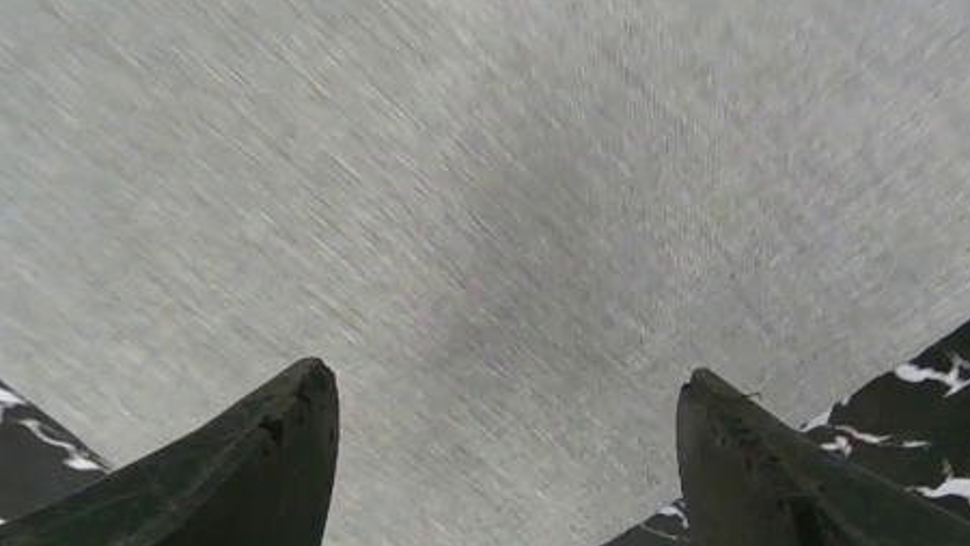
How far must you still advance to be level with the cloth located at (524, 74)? Roughly 85 millimetres ahead of the tips.
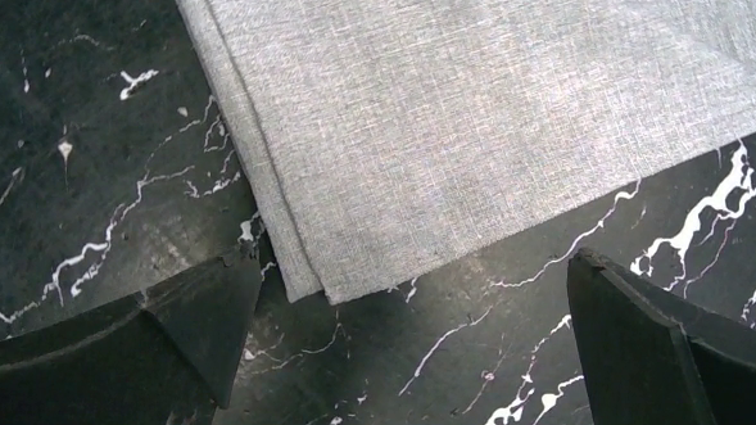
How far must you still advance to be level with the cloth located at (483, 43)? Roughly 115 millimetres ahead of the tips.
